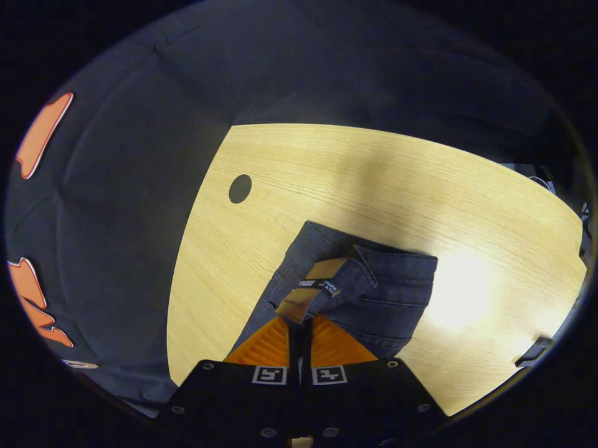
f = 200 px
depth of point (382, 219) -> 20.2 cm
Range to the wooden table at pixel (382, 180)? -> 21.0 cm
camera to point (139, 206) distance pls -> 29.3 cm
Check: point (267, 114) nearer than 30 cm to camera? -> no
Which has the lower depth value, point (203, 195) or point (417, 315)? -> point (417, 315)
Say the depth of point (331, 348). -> 8.6 cm
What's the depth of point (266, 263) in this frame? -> 26.7 cm
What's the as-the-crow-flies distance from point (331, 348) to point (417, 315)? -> 12.1 cm
